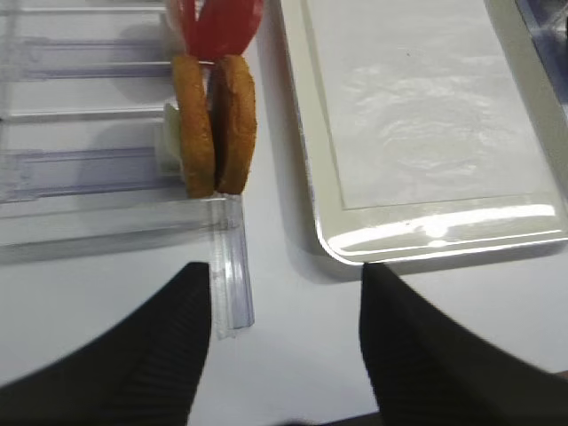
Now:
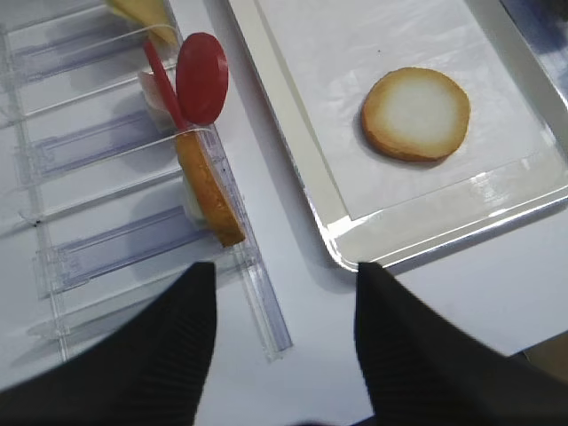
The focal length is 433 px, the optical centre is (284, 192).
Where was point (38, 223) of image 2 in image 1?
[1, 120]
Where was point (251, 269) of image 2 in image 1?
[226, 232]
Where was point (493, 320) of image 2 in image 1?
hidden
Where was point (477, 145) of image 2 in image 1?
[484, 170]
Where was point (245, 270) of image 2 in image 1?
[218, 232]
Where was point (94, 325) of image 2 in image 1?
[31, 247]
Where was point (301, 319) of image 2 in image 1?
[268, 297]
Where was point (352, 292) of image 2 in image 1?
[330, 283]
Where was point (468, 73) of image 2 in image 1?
[488, 99]
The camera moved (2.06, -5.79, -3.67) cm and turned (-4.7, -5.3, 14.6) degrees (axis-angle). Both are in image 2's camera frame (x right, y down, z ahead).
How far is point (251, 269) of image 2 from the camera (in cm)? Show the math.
In image 1: (226, 232)
Lens distortion: small
With the camera's turn undone = (226, 232) rotated by (4.7, 5.3, -14.6) degrees = (273, 205)
Shift in y = 205 - 269 = -64 px
Pixels from centre = 205 - 192 = 13 px
Depth = (focal length · move down - pixels from centre · move ahead) / shift = (433 · (-5.79) - 13 · (-3.67)) / (-64) = (-2507.07 - (-47.71)) / (-64) = -2459.36 / (-64) = 38.4 cm
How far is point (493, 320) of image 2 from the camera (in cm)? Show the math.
In image 1: hidden, so can't triangulate
Depth ≈ 36.3 cm
